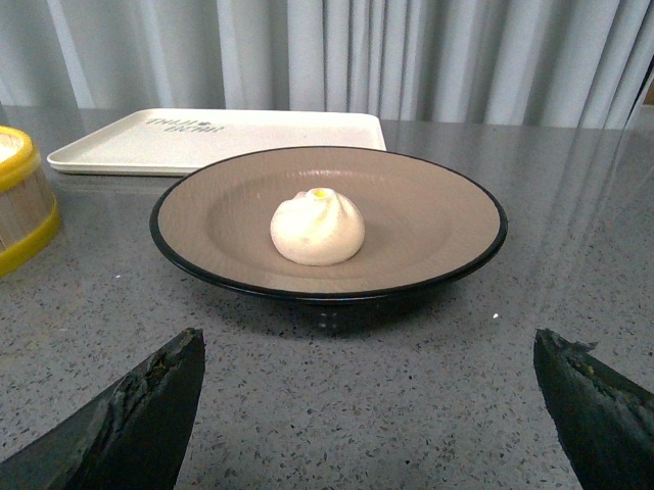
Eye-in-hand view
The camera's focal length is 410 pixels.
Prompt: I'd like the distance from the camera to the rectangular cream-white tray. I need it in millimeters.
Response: 545 mm, roughly.

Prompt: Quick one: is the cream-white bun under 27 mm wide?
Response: no

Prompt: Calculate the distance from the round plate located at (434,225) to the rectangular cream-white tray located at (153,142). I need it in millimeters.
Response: It comes to 426 mm.

